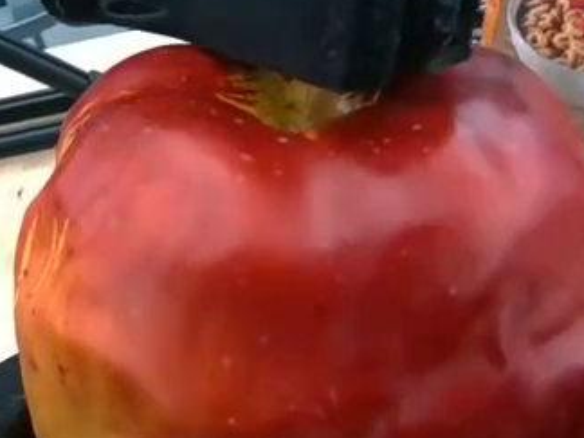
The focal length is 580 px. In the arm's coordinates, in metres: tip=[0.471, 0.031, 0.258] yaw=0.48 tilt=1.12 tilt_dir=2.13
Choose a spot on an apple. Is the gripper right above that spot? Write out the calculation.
Apple: pixel (321, 291)
Going straight down, the gripper lands at: (308, 328)
Offset right in the picture ≈ 0.003 m
Offset up in the picture ≈ -0.026 m, ignoring height (the point only appears above the landing spot because of the viewpoint)
Picture right, in the arm's axes = (cos(yaw), sin(yaw)) = (cos(0.48), sin(0.48)) = (0.887, 0.462)
Picture up, in the arm's axes = (-sin(yaw), cos(yaw)) = (-0.462, 0.887)
Move = offset right · picture right + offset up · picture up = 0.003 · (0.887, 0.462) + (-0.026) · (-0.462, 0.887) = (0.015, -0.022) m
New position = tip + move = (0.471, 0.031) + (0.015, -0.022) = (0.486, 0.009) m
Distance to move = √(0.015² + (-0.022)²) = 0.027 m
Lined up (within 0.02 m)? 0.027 ≥ 0.02, so no
